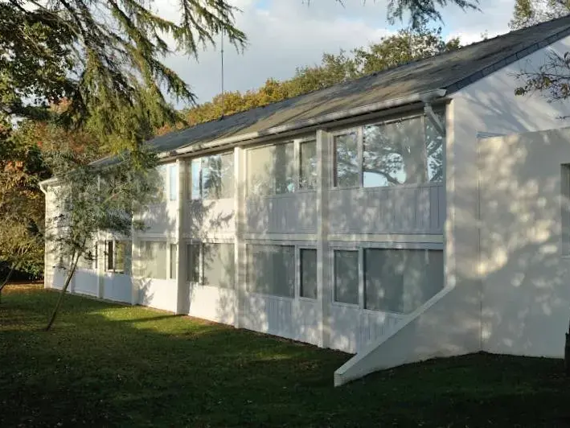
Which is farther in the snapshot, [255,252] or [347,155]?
[255,252]

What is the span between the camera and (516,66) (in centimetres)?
1179

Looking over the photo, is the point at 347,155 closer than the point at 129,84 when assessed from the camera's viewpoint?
No

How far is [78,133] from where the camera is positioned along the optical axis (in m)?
10.8

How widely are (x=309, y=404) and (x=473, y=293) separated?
3.85m

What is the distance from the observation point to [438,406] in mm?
7822

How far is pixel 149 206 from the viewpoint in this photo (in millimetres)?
21824

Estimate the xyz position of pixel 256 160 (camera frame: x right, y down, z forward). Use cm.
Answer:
(-76, -140, 1644)

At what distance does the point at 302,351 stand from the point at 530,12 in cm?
1435

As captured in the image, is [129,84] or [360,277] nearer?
[129,84]

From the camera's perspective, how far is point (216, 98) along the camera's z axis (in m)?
48.8

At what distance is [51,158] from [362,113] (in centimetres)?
850

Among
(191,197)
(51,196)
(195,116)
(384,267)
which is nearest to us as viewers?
(384,267)

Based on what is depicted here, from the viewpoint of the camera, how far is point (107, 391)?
9.59 metres

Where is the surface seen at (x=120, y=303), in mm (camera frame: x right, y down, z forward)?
(-6078, 3321, 23272)

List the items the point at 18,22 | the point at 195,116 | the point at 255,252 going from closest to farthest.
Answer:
1. the point at 18,22
2. the point at 255,252
3. the point at 195,116

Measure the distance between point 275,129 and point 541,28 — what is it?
6.22m

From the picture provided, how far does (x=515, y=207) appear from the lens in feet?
34.5

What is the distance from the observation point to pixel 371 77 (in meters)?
17.3

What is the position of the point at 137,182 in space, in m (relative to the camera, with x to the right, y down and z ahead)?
(-3.80, -0.82, 16.24)

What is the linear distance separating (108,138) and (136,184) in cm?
615

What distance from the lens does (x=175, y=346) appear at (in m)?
13.9

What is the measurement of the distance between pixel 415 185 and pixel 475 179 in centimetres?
113
